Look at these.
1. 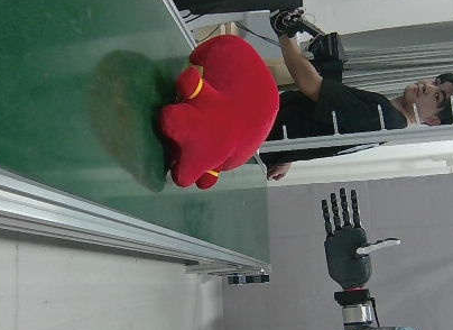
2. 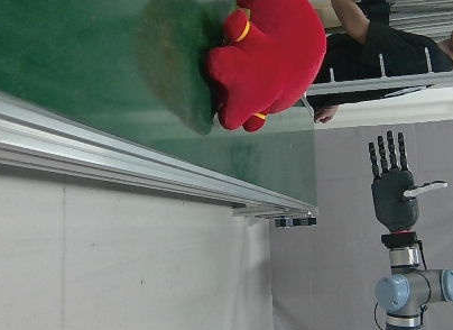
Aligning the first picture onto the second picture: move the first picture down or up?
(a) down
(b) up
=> (b) up
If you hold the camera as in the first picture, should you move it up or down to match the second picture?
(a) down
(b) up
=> (a) down
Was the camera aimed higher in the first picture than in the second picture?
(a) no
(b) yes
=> (b) yes
